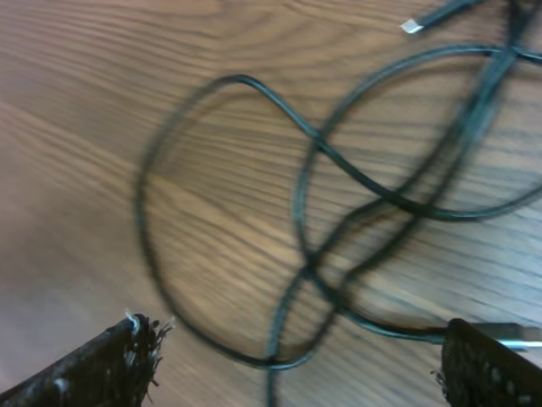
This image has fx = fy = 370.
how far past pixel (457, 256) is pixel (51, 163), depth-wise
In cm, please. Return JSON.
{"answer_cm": 12.9}

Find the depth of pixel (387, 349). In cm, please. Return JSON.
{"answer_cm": 16.1}

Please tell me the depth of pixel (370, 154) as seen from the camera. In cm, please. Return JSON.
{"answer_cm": 18.3}

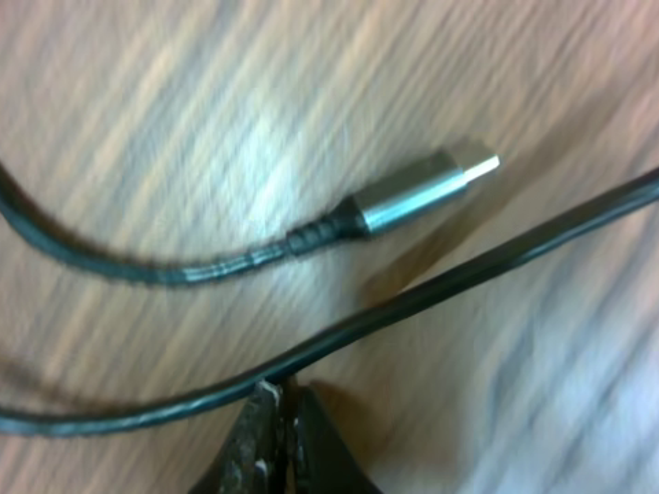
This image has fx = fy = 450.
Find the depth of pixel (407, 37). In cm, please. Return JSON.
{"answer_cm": 9.5}

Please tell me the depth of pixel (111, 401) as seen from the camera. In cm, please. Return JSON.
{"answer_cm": 10.2}

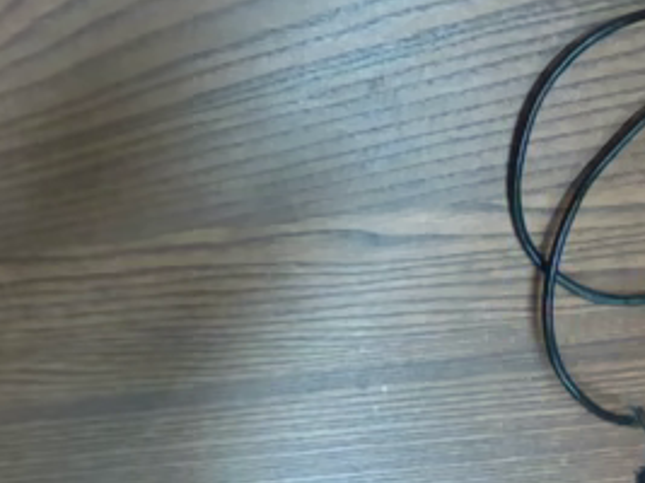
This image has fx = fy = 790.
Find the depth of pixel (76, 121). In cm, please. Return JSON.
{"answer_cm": 34.1}

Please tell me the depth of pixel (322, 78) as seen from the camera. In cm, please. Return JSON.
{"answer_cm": 34.9}

